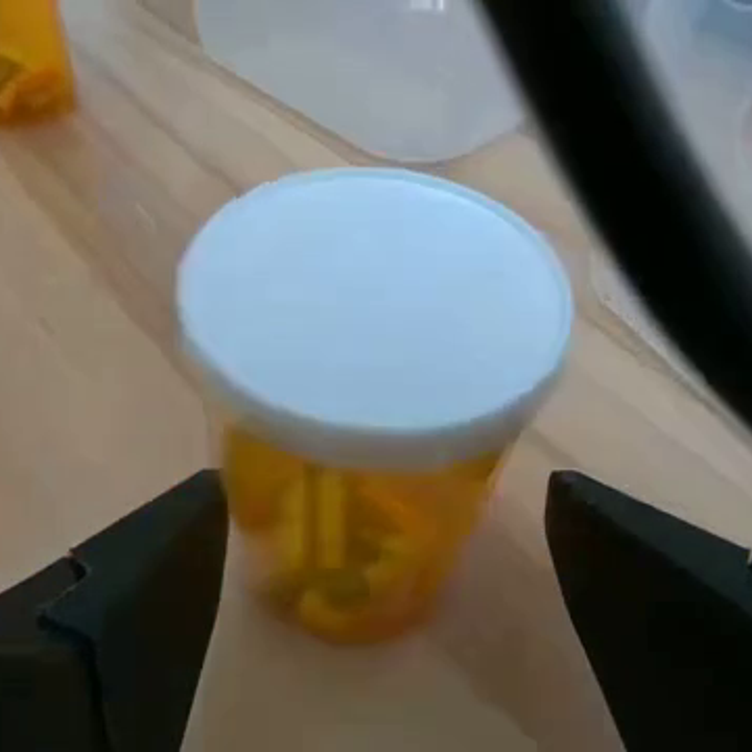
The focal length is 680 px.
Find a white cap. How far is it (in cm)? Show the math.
Position in the image: (374, 301)
Edges: (180, 319), (571, 319)
Size in the image = 571 - 180 = 391 px
Physical size ≈ 4.3 cm
Depth = focal length · physical size / size in the image = 680 · 4.3 / 391 = 7.5 cm
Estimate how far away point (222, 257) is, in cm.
8.0
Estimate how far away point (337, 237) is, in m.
0.083
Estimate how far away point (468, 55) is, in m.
0.264
